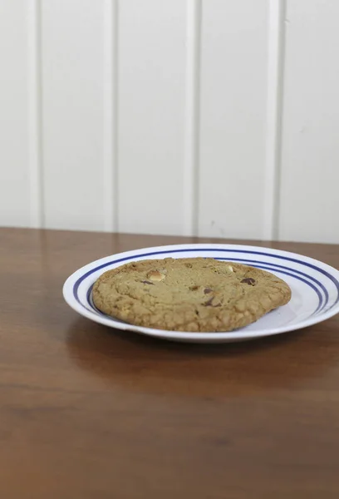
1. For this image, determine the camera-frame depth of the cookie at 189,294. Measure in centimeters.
58.2cm
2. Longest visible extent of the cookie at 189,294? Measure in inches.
4.4in
